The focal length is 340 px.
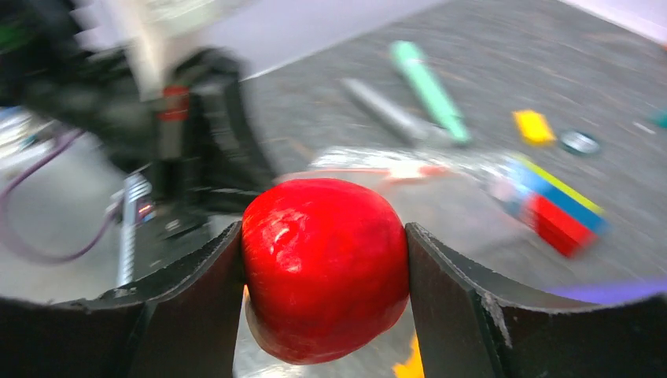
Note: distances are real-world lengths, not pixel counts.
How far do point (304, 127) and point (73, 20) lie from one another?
36.4 centimetres

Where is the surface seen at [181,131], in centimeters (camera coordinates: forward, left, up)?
(19.0, 8.4, 3.3)

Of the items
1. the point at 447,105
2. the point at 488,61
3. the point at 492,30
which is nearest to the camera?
the point at 447,105

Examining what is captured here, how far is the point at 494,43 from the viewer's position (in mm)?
584

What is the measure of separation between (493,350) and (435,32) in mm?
687

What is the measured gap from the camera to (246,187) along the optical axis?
24.2cm

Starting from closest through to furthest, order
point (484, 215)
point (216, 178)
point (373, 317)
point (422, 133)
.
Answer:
point (373, 317), point (216, 178), point (484, 215), point (422, 133)

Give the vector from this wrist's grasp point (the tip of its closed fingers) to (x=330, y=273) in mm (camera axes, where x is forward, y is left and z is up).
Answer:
(-34, -1, -12)

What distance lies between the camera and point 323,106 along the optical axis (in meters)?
0.578

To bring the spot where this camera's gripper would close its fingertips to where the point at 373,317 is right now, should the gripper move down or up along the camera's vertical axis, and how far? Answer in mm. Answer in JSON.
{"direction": "down", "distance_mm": 30}

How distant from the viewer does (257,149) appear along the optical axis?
0.770 feet

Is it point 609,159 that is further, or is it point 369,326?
point 609,159

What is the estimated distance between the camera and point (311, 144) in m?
0.525

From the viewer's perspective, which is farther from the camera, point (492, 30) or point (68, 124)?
point (492, 30)

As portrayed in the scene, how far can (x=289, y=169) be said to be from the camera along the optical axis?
50.1cm

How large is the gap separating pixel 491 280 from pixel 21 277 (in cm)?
63.4

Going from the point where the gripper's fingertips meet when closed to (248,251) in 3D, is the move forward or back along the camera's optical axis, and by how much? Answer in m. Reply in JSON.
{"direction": "back", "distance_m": 0.027}

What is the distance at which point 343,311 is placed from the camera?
11.8cm

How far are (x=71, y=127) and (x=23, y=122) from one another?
79.7 cm

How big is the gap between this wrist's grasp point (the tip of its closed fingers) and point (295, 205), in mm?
28

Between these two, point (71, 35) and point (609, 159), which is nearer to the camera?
point (71, 35)

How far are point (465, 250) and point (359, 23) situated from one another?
1.962 feet

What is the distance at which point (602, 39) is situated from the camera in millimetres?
530

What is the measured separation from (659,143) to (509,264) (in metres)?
0.245

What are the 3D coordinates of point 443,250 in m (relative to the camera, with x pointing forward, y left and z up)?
(0.107, -0.035, -0.019)

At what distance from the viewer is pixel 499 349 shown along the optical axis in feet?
0.208

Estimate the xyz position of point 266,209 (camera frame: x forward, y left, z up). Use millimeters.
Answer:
(128, 25, -7)
